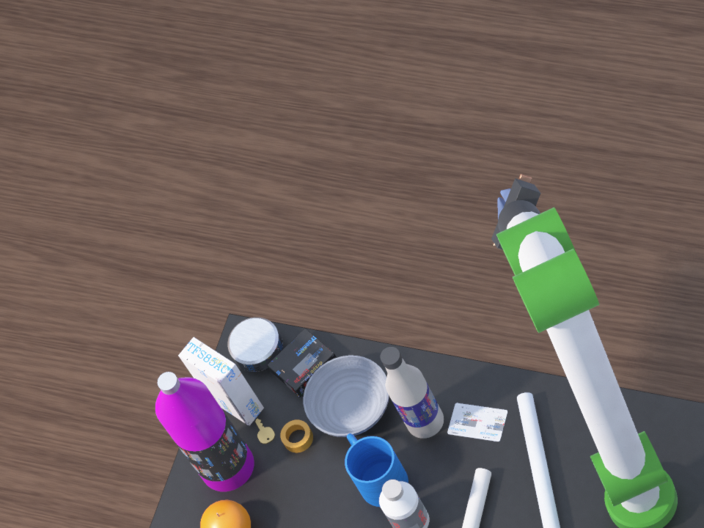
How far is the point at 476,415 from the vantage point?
13.968 feet

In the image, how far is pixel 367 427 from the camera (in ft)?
13.935

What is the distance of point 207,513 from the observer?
421.9 centimetres

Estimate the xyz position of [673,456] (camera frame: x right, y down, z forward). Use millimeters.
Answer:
(487, 291, 4141)

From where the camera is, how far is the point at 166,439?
17.867ft

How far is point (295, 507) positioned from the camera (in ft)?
13.983

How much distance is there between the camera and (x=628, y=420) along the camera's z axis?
3861mm

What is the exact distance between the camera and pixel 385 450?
421.2cm

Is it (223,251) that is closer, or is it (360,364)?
(360,364)

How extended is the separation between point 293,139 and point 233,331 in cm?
136.2

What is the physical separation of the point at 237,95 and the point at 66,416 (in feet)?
2.597

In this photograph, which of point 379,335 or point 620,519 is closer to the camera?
point 620,519

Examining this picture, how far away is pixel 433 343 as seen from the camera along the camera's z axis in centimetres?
539.6

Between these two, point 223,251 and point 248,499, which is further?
point 223,251

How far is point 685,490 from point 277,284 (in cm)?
161.0

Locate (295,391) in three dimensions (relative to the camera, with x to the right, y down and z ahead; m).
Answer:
(-0.089, 0.203, 4.339)

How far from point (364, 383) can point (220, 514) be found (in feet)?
1.051
